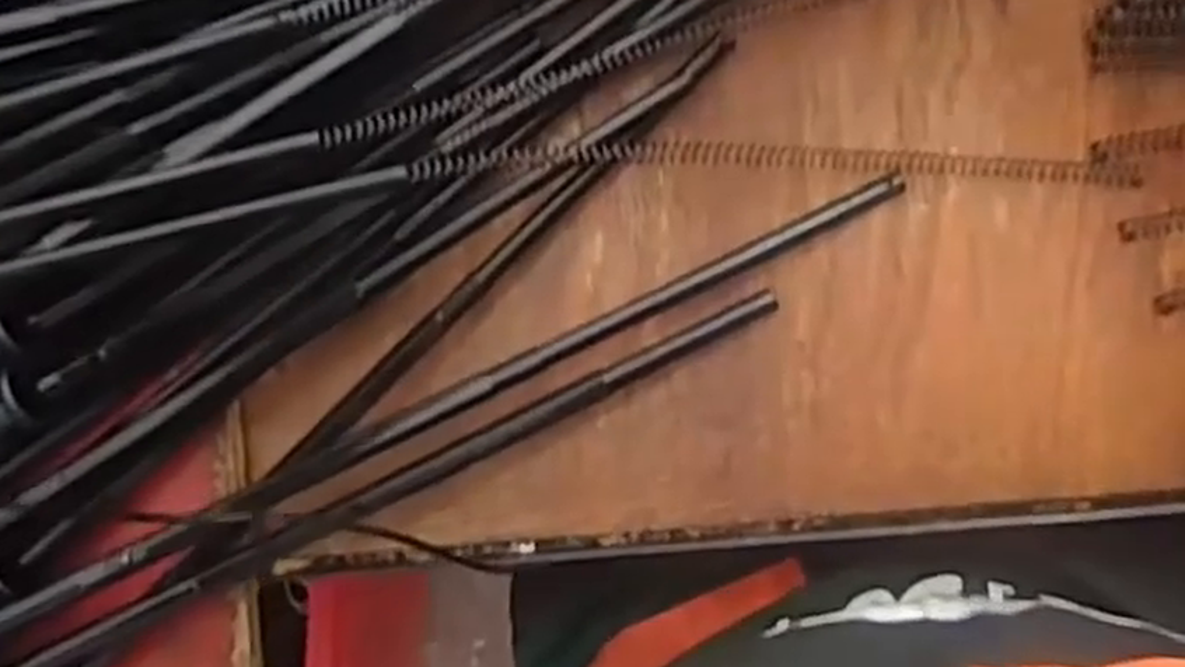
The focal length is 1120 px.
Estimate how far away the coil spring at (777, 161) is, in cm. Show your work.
Opposite edges: (417, 161), (1138, 165)
Physical size ≈ 27.5 cm
Size in the image = √((1138 − 417)² + (165 − 161)²) = 721 px
Depth = focal length × physical size / size in the image = 1120 × 27.5 / 721 = 42.7 cm
